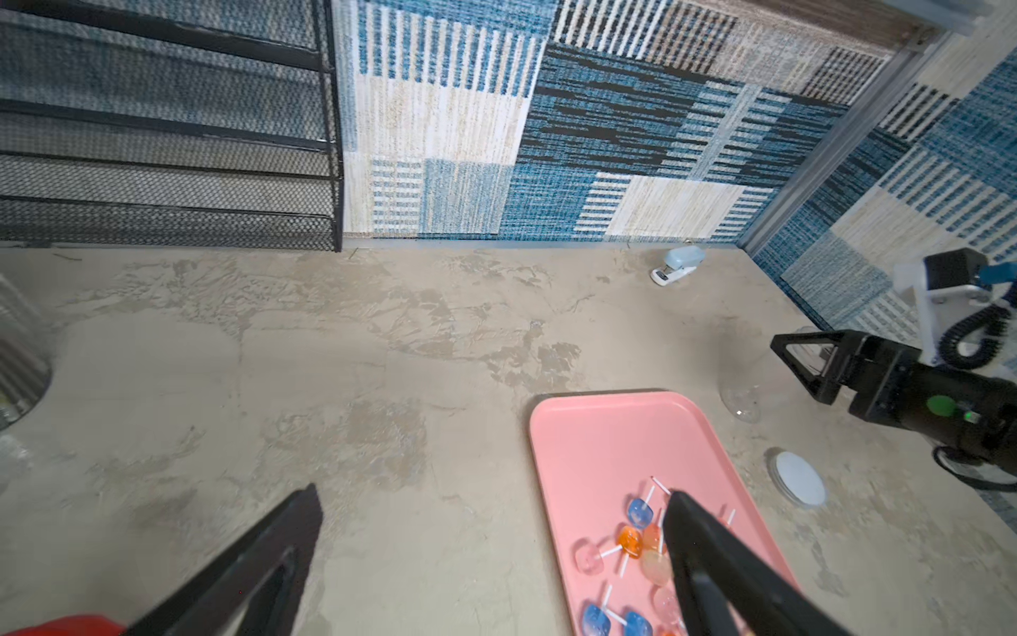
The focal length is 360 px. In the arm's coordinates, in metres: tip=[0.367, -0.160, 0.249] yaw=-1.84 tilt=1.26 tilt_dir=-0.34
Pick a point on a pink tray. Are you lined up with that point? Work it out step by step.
Pink tray: at (605, 440)
Going straight down, the gripper lands at: (422, 623)
Error right in the picture ≈ 0.171 m
Error up in the picture ≈ 0.142 m
Picture right, in the arm's axes = (cos(yaw), sin(yaw)) = (cos(-1.84), sin(-1.84)) = (-0.266, -0.964)
Picture up, in the arm's axes = (-sin(yaw), cos(yaw)) = (0.964, -0.266)
Move = error right * picture right + error up * picture up = 0.171 * (-0.266, -0.964) + 0.142 * (0.964, -0.266) = (0.091, -0.203) m
New position = tip + move = (0.367, -0.160) + (0.091, -0.203) = (0.458, -0.363) m
Length of the move = sqrt(0.091^2 + (-0.203)^2) = 0.222 m
Lined up (within 0.02 m)? 0.222 >= 0.02, so no
